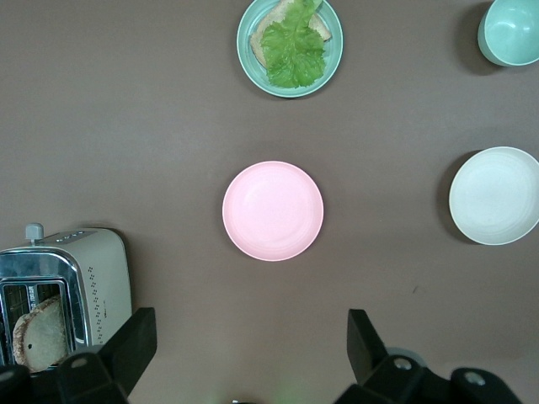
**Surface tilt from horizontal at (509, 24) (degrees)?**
13

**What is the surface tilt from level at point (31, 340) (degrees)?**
69

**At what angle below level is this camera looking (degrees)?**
83

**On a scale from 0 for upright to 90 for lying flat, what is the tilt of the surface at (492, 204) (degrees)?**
88

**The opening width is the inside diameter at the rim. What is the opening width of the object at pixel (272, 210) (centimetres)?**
18.5

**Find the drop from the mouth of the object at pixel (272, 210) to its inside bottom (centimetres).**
1.3

